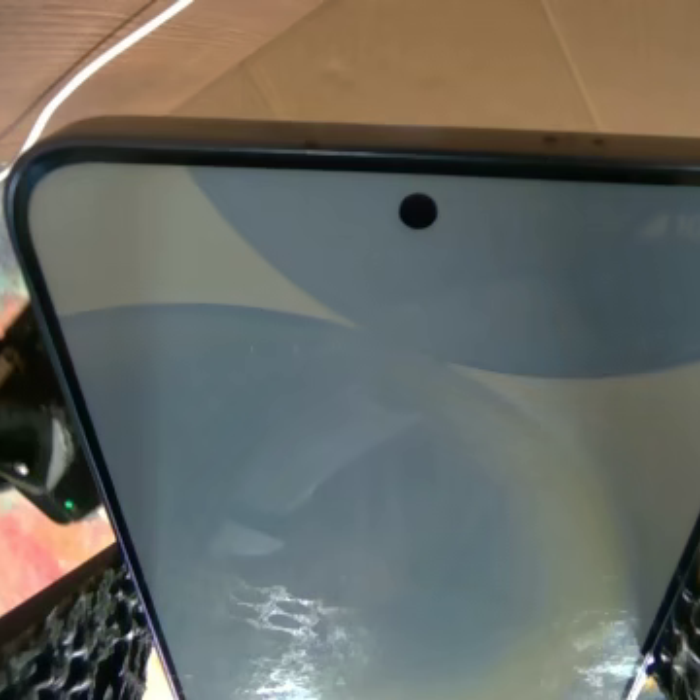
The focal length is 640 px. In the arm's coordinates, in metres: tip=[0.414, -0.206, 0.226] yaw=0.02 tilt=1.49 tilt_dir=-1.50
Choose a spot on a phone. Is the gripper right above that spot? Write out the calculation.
Phone: at (422, 339)
Spot straight below the gripper: (411, 574)
Gap right in the picture ≈ 0.023 m
Gap up in the picture ≈ 0.016 m
Picture right, in the arm's axes = (cos(yaw), sin(yaw)) = (cos(0.02), sin(0.02)) = (1.000, 0.020)
Picture up, in the arm's axes = (-sin(yaw), cos(yaw)) = (-0.020, 1.000)
Move = gap right × picture right + gap up × picture up = 0.023 × (1.000, 0.020) + 0.016 × (-0.020, 1.000) = (0.023, 0.016) m
Target = tip + move = (0.414, -0.206) + (0.023, 0.016) = (0.437, -0.190) m
Length of the move = √(0.023² + 0.016²) = 0.028 m
Lined up (within 0.02 m)? 0.028 ≥ 0.02, so no
